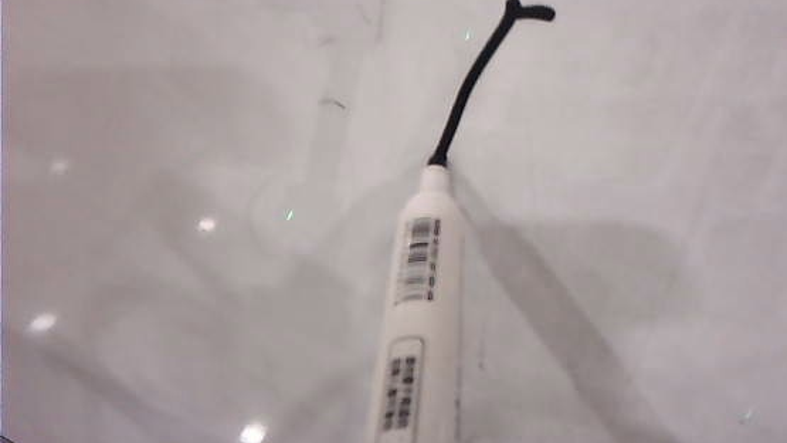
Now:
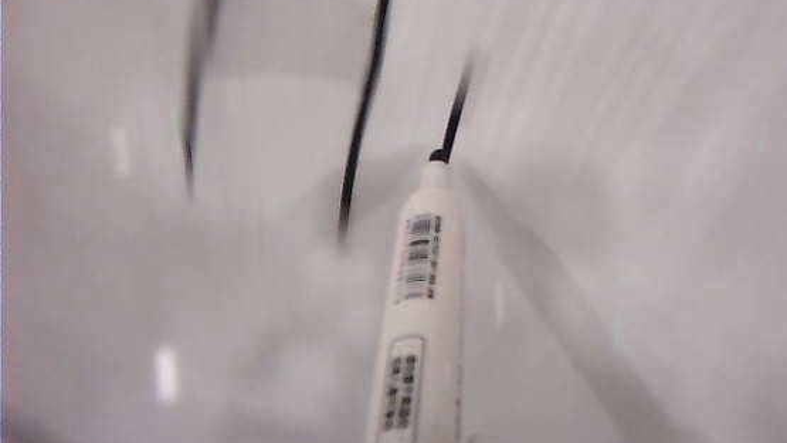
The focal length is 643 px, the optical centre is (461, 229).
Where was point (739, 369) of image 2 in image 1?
out of view
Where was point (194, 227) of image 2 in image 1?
hidden
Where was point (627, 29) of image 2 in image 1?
out of view
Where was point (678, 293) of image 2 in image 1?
out of view
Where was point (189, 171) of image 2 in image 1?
hidden
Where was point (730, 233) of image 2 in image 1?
out of view
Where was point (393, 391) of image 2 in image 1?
on the gripper
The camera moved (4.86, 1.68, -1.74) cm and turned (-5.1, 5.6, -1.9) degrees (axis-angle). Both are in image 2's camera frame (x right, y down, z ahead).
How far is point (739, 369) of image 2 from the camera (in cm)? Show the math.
In image 1: out of view, so can't triangulate
Estimated depth ~ 18.2 cm
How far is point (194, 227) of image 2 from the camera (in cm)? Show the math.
In image 1: hidden, so can't triangulate
Estimated depth ~ 21.0 cm
